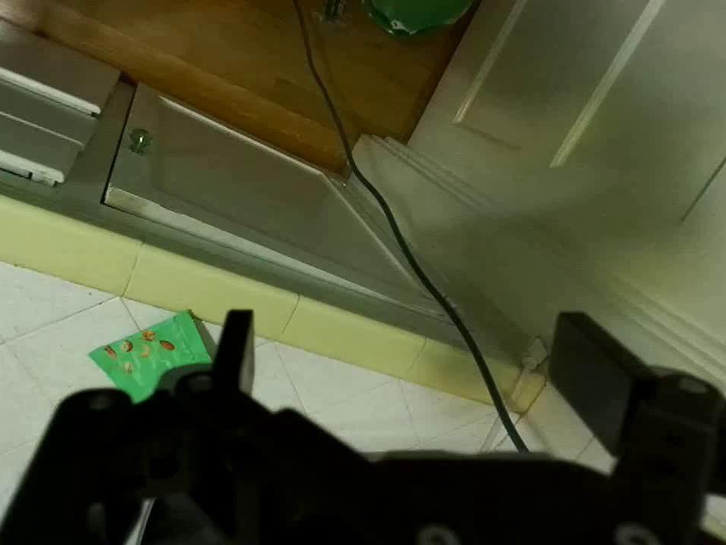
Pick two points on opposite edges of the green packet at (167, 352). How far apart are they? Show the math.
True size ≈ 9.8 cm
Endpoints: (110, 378), (201, 337)
Apparent size = √((201 − 110)² + (378 − 337)²) = 100 px
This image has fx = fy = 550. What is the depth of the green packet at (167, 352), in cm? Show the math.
Distance from the camera = focal length × true size / apparent size = 550 × 9.8 / 100 = 53.9 cm
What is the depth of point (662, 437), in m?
0.093
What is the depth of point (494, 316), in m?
0.778
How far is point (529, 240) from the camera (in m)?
0.836
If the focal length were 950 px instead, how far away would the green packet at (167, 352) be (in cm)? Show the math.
Distance from the camera = focal length × true size / apparent size = 950 × 9.8 / 100 = 93.1 cm
